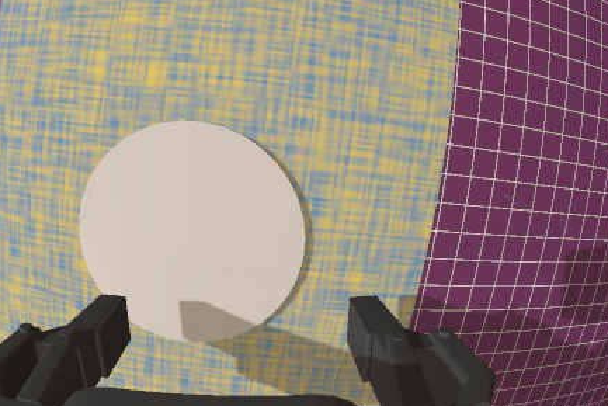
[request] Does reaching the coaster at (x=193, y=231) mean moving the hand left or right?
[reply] The answer is left.
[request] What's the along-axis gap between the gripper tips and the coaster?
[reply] That'd be 2.6 cm.
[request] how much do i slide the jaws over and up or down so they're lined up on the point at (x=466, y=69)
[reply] Shift 10.1 cm to the right and 9.9 cm up.
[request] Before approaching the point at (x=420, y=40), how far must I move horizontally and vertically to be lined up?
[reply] 7.8 cm to the right and 11.0 cm up.
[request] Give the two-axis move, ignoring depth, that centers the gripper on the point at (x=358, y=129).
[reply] Just 5.0 cm to the right and 7.1 cm up.
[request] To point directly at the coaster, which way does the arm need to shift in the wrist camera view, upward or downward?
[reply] Up, in the camera frame.
